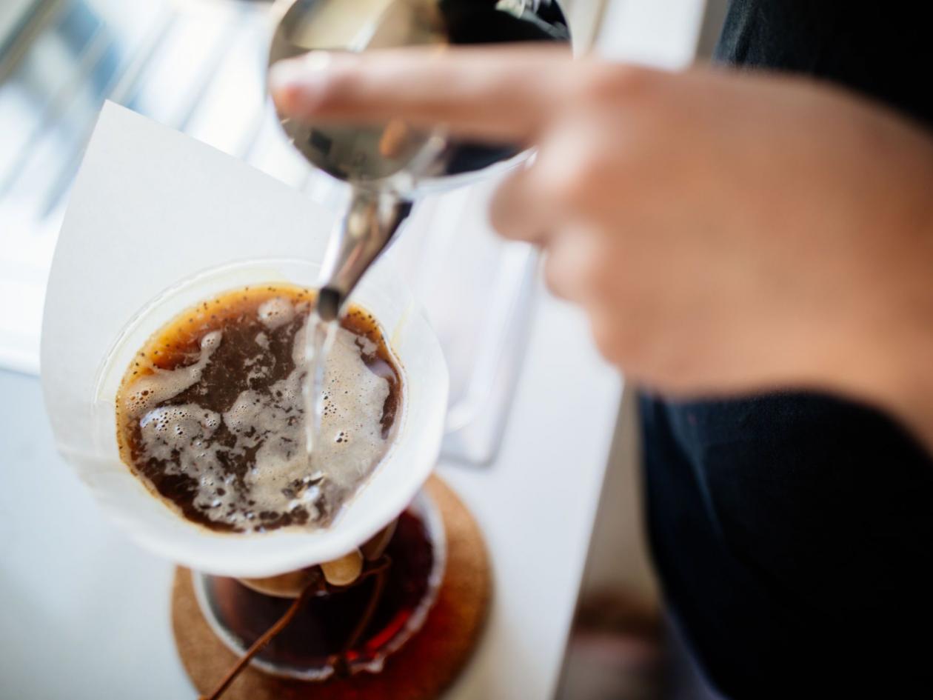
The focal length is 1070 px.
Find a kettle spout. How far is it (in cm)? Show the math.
Position in the image: (358, 246)
Edges: (318, 315), (388, 192)
Size in pixels = sqrt((388 - 318)^2 + (315 - 192)^2) = 142 px
True size ≈ 4.1 cm
Distance = focal length * true size / size in pixels = 1070 * 4.1 / 142 = 30.9 cm
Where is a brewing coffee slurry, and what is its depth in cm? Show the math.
Position in the image: (257, 412)
Edges: (117, 427), (399, 395)
Size in pixels = sqrt((399 - 117)^2 + (427 - 395)^2) = 284 px
True size ≈ 9.5 cm
Distance = focal length * true size / size in pixels = 1070 * 9.5 / 284 = 35.8 cm
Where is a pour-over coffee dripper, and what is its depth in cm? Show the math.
Position in the image: (190, 258)
Edges: (88, 150), (409, 631)
Size in pixels = sqrt((409 - 88)^2 + (631 - 150)^2) = 578 px
True size ≈ 19.3 cm
Distance = focal length * true size / size in pixels = 1070 * 19.3 / 578 = 35.7 cm
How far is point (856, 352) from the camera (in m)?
0.285
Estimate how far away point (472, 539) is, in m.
0.432
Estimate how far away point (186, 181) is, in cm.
36.7
